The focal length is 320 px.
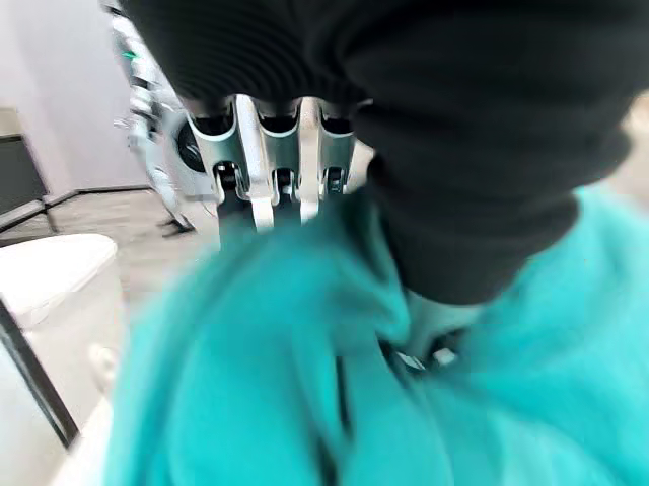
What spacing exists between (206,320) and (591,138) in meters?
0.094

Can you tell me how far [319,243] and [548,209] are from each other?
5.6 cm

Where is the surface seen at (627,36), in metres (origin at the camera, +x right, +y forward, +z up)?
(0.044, 0.046, 0.033)

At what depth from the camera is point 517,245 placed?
0.250 feet

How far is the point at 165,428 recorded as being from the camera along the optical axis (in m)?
0.079

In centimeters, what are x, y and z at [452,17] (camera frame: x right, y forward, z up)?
(1.8, 4.8, 3.7)

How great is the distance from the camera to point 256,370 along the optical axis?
81 millimetres

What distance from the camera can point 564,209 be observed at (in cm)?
7.3

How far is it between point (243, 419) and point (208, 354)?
0.060 feet

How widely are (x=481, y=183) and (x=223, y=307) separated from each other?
0.228 feet

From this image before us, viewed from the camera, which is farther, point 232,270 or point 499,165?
point 232,270

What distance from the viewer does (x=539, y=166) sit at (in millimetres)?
60

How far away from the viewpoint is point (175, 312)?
0.088 m

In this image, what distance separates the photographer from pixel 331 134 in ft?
0.390

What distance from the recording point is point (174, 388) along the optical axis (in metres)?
0.080

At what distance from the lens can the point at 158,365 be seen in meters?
0.082

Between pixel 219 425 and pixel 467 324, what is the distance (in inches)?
2.87

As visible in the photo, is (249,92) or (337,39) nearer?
(337,39)

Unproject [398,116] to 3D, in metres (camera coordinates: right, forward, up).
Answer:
(0.013, 0.064, 0.029)

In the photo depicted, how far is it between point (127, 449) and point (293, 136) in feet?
0.381

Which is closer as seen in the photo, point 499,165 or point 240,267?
point 499,165
